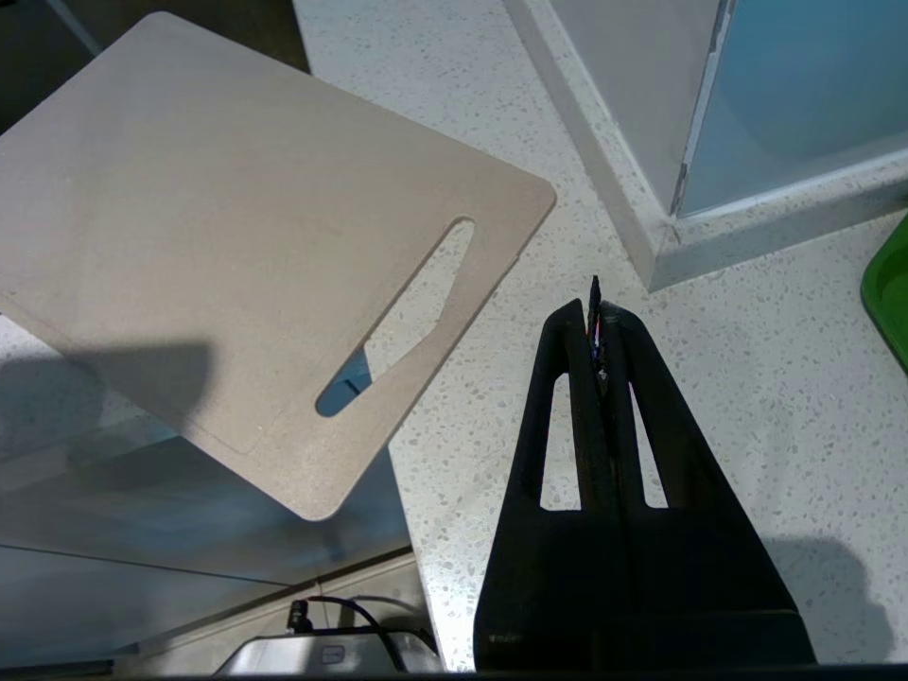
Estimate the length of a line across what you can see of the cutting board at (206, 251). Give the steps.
Actual span ≈ 24.5 cm
Opposite edges: (115, 388), (321, 82)
Span in the image = √((321 - 115)² + (388 - 82)²) = 369 px
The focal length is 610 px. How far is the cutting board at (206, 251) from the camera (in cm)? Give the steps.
Depth = focal length · actual span / span in the image = 610 · 24.5 / 369 = 40.5 cm
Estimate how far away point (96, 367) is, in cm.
35.1
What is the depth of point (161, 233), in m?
0.386
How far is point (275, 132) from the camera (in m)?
0.416
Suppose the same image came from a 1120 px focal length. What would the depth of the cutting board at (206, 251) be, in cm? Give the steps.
Depth = focal length · actual span / span in the image = 1120 · 24.5 / 369 = 74.4 cm
